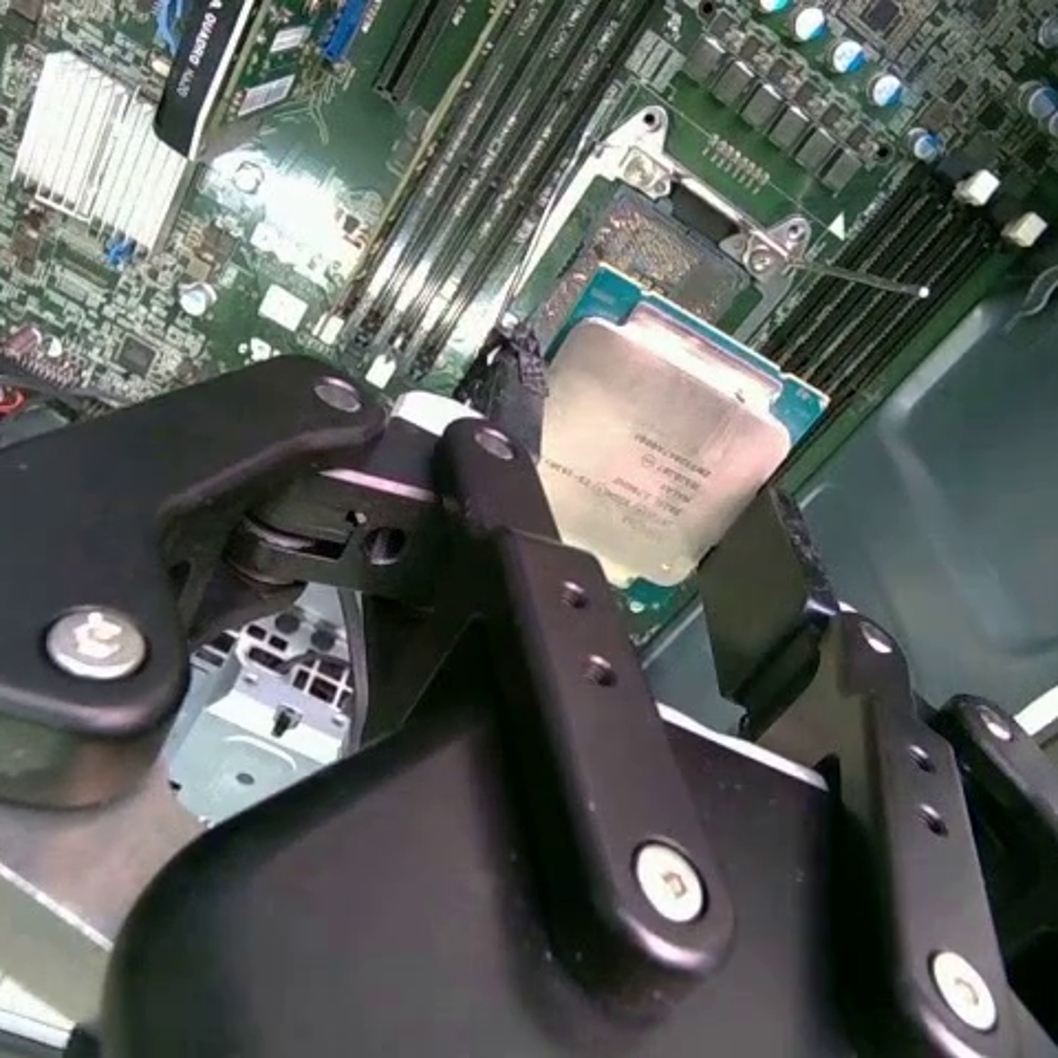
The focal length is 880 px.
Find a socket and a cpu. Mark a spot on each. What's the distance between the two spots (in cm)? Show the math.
Socket: at (675, 232), depth ≈ 27.0 cm
Cpu: at (653, 452), depth ≈ 15.1 cm
Difference in the image plane ≈ 8.0 cm
Depth difference = 27.0 − 15.1 = 11.9 cm
Total distance = √(difference in the image plane² + depth difference²) = √(8.0² + 11.9²) = 14.3 cm
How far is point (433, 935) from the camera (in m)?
0.061
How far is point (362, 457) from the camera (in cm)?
10.8
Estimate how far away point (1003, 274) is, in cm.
27.3
